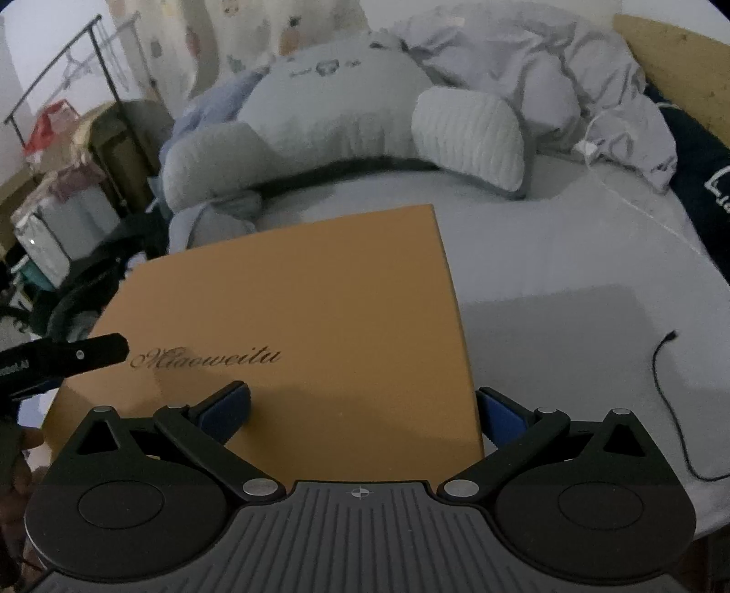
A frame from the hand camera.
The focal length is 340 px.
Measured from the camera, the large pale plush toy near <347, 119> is 57.2 cm away.
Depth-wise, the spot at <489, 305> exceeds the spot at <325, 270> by 24.3 cm.
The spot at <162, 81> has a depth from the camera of 106.5 cm.
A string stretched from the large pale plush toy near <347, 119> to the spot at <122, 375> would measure 57.9 cm.
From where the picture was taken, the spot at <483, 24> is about 65.4 cm away.
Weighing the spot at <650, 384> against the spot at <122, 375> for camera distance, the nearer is the spot at <122, 375>.
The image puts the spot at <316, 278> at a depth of 15.9 cm.
